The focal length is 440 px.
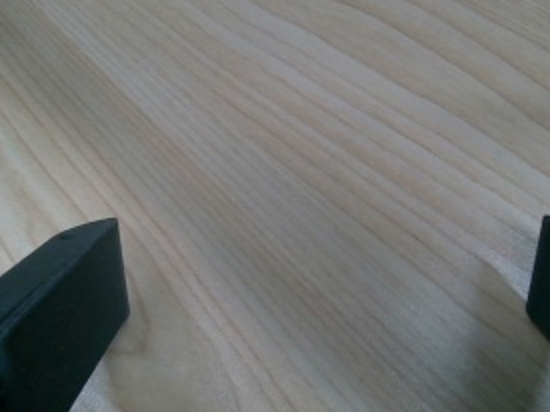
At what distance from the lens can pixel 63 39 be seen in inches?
5.29

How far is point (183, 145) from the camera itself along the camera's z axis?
0.12m

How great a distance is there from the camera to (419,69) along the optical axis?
0.13m

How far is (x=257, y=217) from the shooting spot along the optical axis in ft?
0.35

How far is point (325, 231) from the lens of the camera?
0.345 ft

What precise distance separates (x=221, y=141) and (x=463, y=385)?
0.267ft

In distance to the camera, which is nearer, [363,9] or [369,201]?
[369,201]

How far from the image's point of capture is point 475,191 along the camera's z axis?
0.358ft

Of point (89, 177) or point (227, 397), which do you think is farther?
point (89, 177)

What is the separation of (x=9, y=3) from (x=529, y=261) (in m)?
0.17

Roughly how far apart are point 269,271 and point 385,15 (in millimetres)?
92

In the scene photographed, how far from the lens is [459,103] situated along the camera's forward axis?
0.12 meters

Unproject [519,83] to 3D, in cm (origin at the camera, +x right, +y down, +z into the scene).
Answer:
(7.1, -3.6, 12.4)

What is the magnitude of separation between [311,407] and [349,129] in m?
0.07

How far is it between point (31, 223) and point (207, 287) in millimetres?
47

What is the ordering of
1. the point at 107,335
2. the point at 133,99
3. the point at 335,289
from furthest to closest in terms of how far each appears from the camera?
the point at 133,99 → the point at 335,289 → the point at 107,335

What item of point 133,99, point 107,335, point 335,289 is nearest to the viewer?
point 107,335

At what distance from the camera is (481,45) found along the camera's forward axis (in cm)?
13.1

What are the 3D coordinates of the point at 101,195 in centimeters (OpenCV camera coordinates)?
(-4.4, -0.3, 11.0)

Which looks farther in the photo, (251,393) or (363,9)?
(363,9)

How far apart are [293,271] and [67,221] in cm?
5.6

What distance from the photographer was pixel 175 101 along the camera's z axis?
0.404 feet

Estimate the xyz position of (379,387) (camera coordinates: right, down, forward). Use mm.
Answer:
(22, 37, 89)
